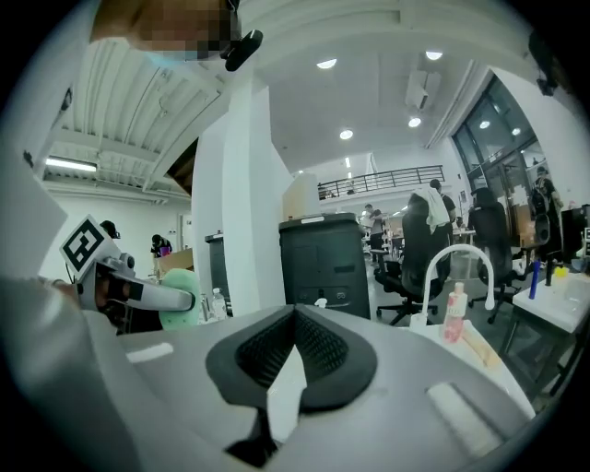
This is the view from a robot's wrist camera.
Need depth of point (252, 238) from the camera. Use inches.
24.3 in.
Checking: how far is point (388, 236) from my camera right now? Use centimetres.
469.2 cm.
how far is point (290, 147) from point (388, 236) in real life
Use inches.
210.0 in.
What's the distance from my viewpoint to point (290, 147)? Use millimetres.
5363 mm.
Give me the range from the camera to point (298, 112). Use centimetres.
361.3 cm.
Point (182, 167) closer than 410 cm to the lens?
Yes.
